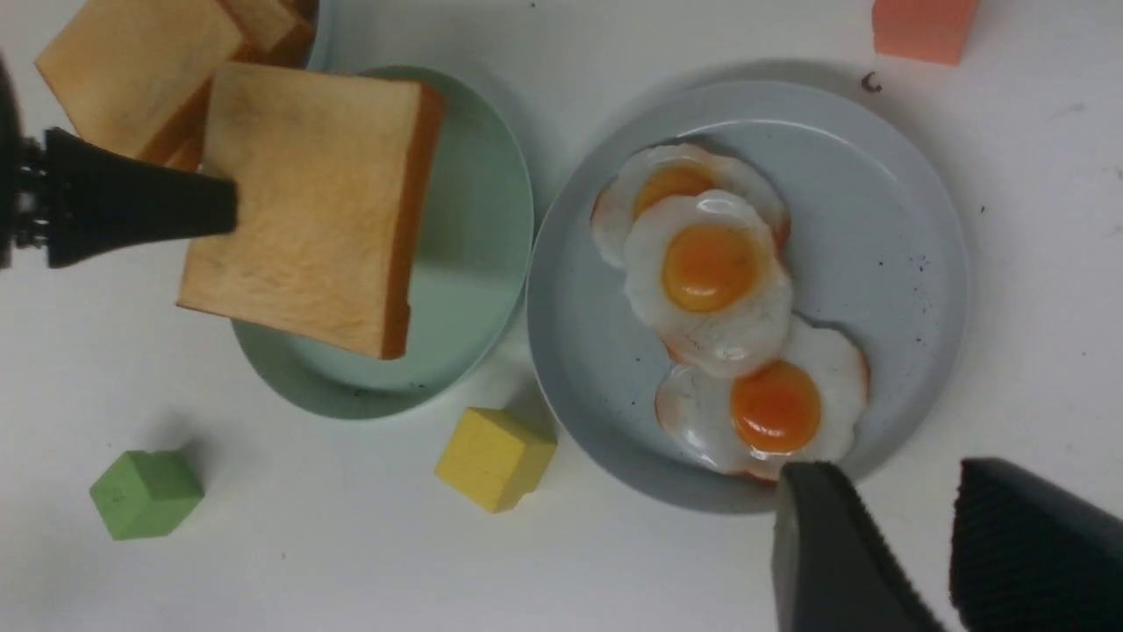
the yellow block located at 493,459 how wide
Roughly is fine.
That'd be about 2 in.

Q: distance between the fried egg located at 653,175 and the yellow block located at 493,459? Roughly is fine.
That's roughly 6 in.

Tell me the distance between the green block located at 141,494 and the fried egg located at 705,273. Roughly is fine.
12 in or so.

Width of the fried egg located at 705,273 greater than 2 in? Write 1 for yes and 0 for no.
1

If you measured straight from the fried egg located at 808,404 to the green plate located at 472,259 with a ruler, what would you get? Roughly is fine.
roughly 7 in

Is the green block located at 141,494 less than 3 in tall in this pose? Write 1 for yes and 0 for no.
1

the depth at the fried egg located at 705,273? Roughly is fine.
I'd estimate 13 in.

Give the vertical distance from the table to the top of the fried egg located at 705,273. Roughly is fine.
Its top is 1 in up.

